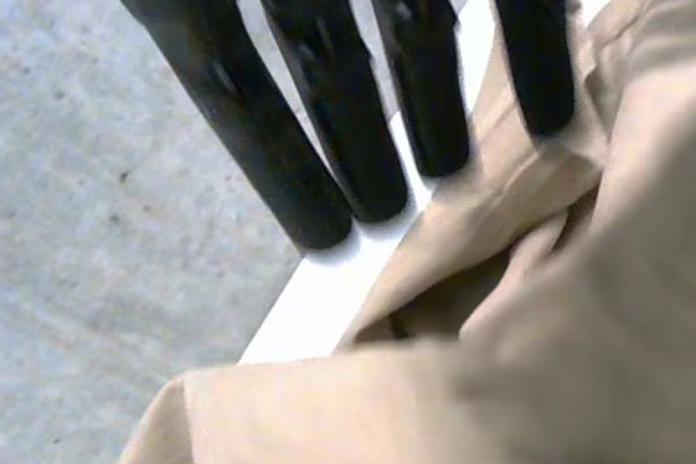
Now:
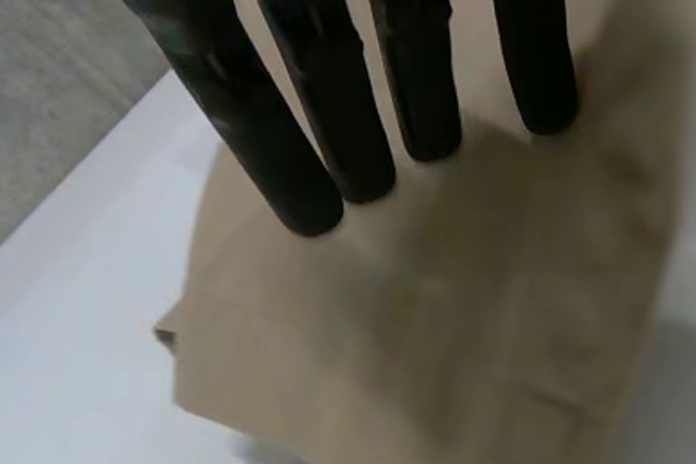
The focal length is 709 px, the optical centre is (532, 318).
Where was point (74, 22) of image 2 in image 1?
[149, 345]
